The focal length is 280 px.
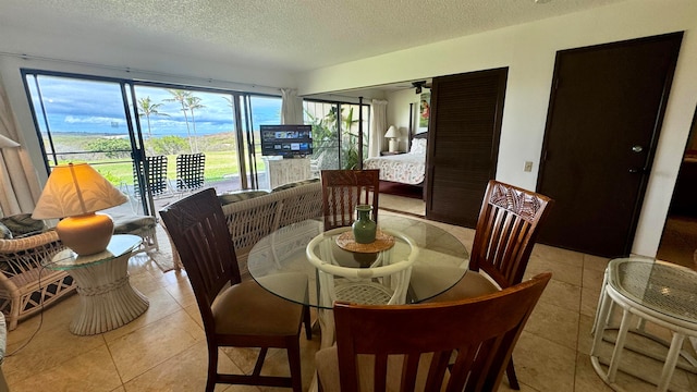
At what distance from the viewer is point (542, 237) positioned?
312 cm

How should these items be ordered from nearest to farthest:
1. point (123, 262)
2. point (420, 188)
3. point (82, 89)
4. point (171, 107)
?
point (123, 262) < point (82, 89) < point (171, 107) < point (420, 188)

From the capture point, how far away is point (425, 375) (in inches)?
36.6

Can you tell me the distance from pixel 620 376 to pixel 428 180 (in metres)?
2.71

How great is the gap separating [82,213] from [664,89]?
14.7 feet

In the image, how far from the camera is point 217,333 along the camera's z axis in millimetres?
1228

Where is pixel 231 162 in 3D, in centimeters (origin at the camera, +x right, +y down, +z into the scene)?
(-222, -63, 522)

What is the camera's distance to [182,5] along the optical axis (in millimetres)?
2406

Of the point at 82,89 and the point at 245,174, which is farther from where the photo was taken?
the point at 245,174

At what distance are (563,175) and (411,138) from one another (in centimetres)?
474

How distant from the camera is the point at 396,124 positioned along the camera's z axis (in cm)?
774

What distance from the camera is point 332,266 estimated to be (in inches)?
52.7

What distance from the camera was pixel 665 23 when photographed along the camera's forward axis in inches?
88.9

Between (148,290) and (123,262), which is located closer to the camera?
(123,262)

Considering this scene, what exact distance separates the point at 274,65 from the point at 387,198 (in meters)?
3.10

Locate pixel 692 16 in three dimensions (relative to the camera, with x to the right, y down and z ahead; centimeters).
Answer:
(271, -141, 217)

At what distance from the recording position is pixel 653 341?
1692 millimetres

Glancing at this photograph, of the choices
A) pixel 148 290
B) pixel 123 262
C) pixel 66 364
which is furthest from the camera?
pixel 148 290

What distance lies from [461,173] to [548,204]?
2.41 metres

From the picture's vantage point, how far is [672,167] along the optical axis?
239 cm

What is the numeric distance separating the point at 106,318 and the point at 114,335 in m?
0.15

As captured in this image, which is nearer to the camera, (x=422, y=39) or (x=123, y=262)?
(x=123, y=262)

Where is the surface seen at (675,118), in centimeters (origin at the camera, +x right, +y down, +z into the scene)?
(277, -66, 233)
